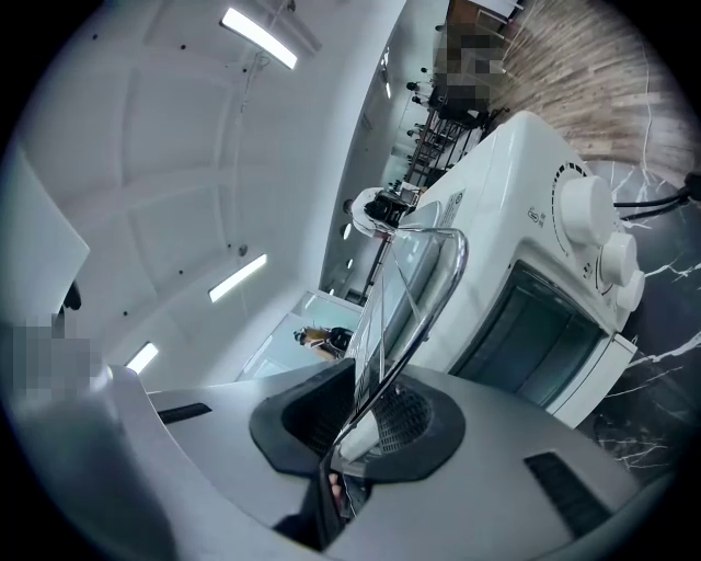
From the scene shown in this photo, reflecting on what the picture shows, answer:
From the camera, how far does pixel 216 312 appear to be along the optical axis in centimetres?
258.7

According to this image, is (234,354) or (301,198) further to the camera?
(301,198)

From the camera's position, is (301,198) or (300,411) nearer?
(300,411)

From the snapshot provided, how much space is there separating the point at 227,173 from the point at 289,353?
337.8 centimetres

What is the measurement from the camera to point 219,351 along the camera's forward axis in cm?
242.8

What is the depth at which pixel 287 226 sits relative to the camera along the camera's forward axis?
11.561ft

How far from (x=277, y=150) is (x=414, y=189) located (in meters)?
2.685

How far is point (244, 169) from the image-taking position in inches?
91.02

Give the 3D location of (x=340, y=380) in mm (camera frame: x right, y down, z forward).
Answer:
(-9, 55, 82)

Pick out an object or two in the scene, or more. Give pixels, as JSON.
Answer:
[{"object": "white toaster oven", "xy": [498, 208]}]

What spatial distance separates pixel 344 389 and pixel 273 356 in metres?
3.314

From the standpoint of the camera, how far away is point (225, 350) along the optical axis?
8.195 feet

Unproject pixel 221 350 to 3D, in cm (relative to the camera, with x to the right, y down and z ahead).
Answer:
(-252.0, 129.1, 246.3)

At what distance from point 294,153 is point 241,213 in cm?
153.6

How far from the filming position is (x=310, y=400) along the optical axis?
6.4 cm

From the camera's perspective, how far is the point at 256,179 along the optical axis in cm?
262.4

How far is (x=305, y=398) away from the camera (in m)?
0.061

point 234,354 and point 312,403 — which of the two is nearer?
point 312,403
